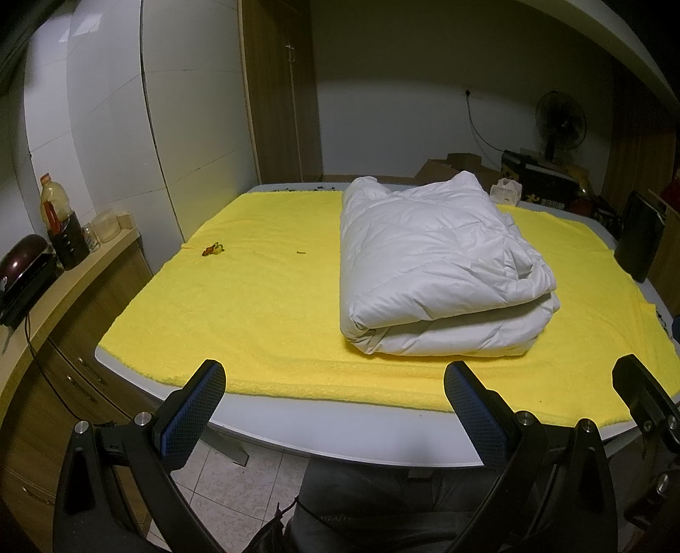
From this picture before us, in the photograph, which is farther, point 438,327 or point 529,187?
point 529,187

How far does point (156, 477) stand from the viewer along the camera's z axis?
4.2 centimetres

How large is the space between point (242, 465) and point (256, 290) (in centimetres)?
75.1

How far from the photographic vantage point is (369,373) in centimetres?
30.0

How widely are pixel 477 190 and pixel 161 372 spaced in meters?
0.622

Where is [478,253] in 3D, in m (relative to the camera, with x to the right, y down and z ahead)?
(0.170, -0.039, 0.273)

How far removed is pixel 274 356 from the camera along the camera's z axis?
0.327 meters

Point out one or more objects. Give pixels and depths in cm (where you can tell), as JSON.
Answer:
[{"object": "seated person", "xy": [383, 498]}, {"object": "wooden side cabinet", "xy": [85, 272]}, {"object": "orange cap", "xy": [45, 178]}, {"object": "bench", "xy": [340, 443], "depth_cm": 24.1}, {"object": "yellow towel", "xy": [255, 306], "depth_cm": 39.5}, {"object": "dark glossy appliance", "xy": [26, 264]}]

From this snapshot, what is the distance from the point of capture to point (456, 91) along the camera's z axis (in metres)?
1.394

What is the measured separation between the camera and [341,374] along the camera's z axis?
0.986ft

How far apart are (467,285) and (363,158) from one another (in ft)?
6.442

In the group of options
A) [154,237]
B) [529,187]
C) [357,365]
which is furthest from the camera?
[529,187]

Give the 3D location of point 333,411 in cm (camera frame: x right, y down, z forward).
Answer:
(-0.1, 14.0, 27.0)

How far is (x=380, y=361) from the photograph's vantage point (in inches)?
12.42

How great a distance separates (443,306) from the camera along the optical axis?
0.262 m

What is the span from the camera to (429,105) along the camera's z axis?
5.004 ft

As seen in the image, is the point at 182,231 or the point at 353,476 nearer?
the point at 353,476

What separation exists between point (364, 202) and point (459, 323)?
33.6cm
